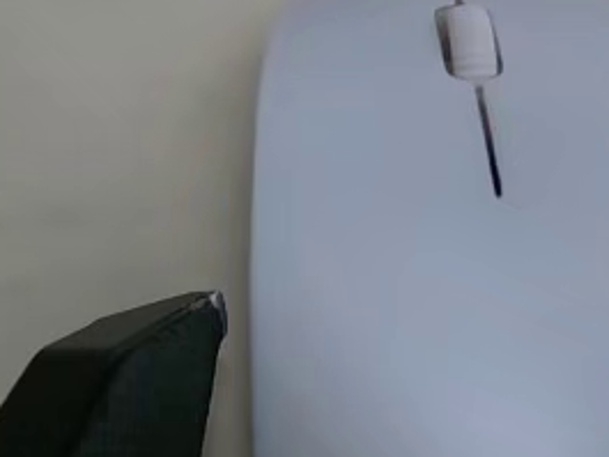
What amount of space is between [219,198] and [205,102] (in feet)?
0.061

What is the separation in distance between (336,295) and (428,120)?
28mm

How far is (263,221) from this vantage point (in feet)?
0.333

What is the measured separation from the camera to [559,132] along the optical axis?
0.348ft

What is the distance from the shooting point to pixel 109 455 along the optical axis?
0.244ft

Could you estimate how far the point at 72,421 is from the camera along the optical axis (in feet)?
0.234

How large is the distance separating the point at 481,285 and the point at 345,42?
0.142ft

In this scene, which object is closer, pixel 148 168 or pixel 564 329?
pixel 564 329

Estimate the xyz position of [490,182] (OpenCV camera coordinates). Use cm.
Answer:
(2.1, -0.5, 10.1)

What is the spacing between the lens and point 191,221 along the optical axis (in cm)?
12.2

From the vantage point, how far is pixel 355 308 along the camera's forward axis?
9.1 centimetres

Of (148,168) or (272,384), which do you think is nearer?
(272,384)

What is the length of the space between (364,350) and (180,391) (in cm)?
1.9

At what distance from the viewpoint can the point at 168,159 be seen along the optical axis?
12.9 cm

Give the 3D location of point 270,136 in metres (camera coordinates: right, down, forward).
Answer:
(-0.004, -0.011, 0.109)

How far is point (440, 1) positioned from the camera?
126 millimetres

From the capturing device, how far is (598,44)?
118 mm

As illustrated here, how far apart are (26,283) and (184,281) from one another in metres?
0.019

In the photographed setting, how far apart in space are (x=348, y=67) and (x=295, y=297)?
3.7cm

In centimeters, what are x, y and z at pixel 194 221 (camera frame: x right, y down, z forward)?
(-1.4, -0.1, 12.2)
